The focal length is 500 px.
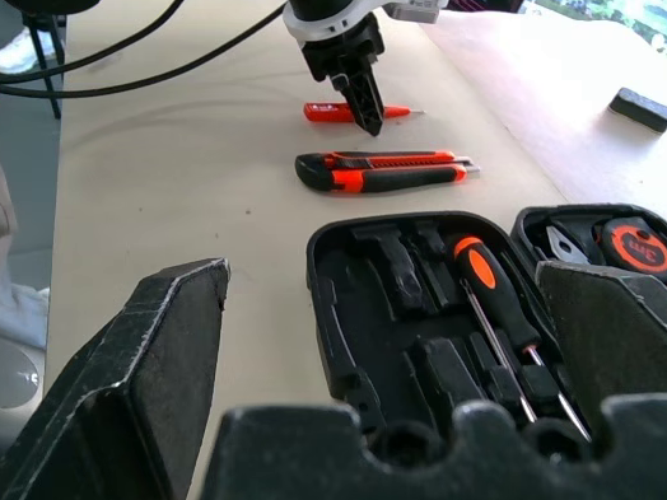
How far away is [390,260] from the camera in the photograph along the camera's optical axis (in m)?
0.30

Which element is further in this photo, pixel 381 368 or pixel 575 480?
pixel 381 368

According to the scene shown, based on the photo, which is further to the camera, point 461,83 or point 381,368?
point 461,83

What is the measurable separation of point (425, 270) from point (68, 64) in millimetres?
329

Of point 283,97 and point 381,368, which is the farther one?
point 283,97

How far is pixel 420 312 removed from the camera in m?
0.28

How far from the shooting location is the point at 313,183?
36.5 centimetres

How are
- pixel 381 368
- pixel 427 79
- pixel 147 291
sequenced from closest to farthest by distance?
pixel 147 291, pixel 381 368, pixel 427 79

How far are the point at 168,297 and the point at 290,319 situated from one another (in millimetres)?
212

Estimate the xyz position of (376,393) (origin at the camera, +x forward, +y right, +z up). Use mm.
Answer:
(248, 22, -72)

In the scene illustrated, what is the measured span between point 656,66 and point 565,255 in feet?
1.75

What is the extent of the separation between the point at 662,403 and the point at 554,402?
223mm

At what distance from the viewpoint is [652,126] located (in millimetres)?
528

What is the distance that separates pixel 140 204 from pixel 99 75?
0.16 meters

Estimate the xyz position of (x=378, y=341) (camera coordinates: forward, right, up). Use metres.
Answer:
(0.271, 0.025, -0.050)

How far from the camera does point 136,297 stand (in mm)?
75

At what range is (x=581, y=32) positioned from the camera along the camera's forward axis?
746 millimetres

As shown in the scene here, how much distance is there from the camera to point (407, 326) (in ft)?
0.93

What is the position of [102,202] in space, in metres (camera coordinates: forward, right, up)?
(0.328, -0.149, 0.030)

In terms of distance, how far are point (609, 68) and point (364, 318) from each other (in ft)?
1.89

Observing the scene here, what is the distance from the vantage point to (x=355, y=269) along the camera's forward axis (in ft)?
1.00

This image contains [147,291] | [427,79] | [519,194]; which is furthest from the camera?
[427,79]

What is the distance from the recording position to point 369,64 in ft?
1.24
